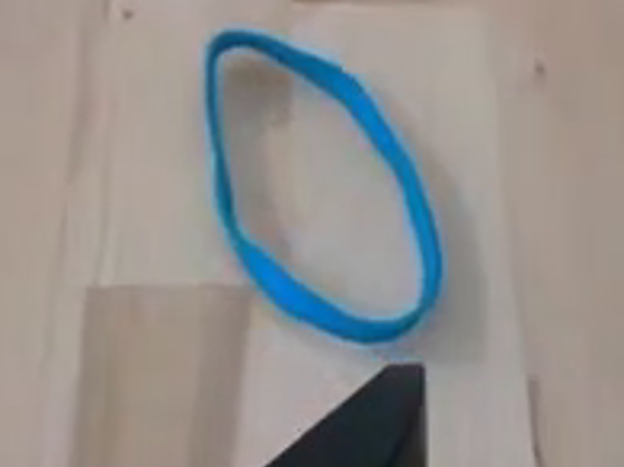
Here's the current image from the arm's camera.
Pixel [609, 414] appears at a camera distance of 18.9 cm.
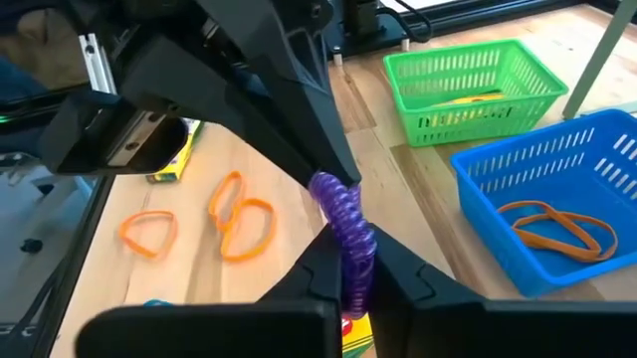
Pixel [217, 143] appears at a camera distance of 39.7 cm.
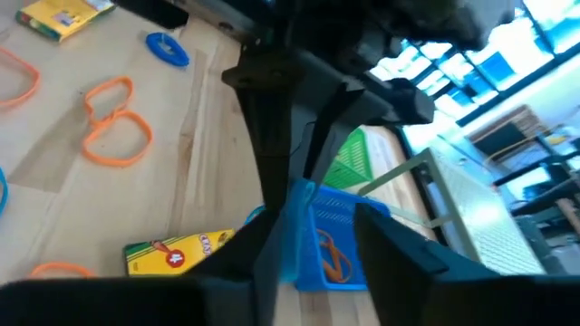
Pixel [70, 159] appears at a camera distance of 23.8 cm.
